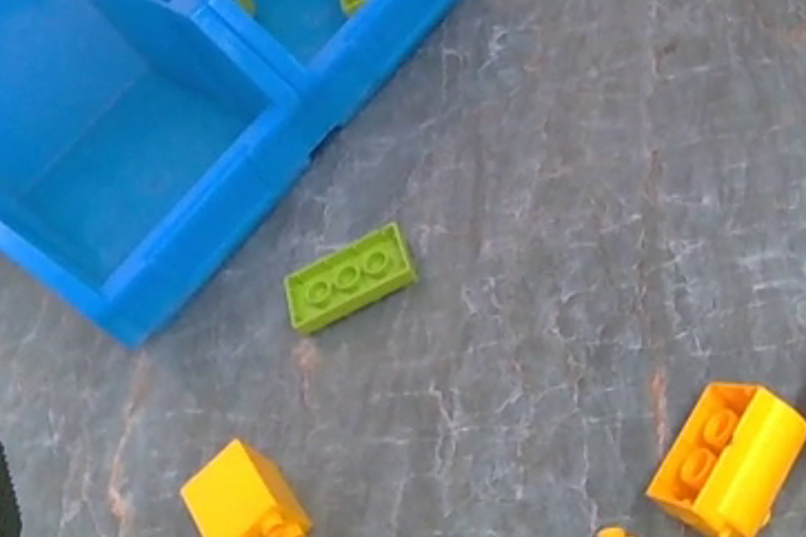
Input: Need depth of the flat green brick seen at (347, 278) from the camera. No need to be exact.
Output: It's roughly 43 cm from the lens.
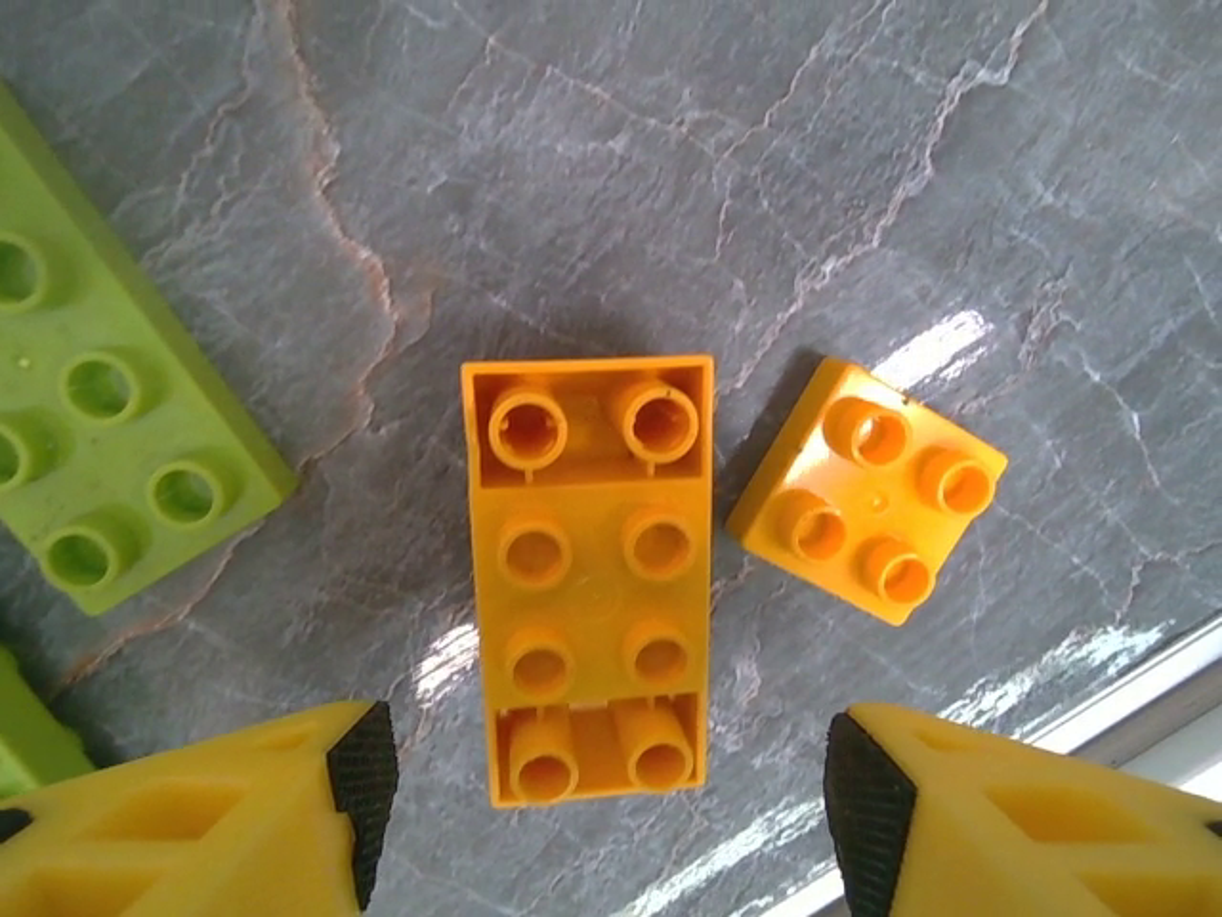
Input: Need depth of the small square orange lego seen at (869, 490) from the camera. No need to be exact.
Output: It's roughly 11 cm from the lens.
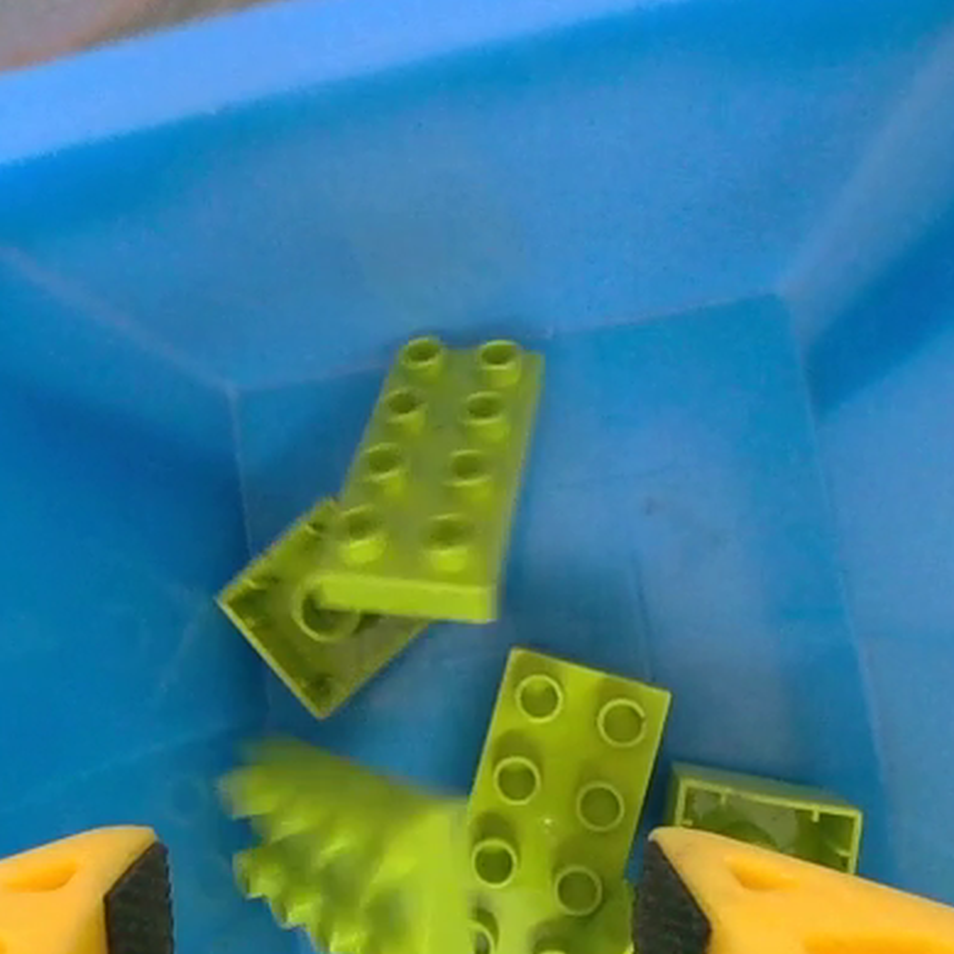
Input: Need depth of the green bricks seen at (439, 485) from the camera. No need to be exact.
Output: It's roughly 18 cm from the lens.
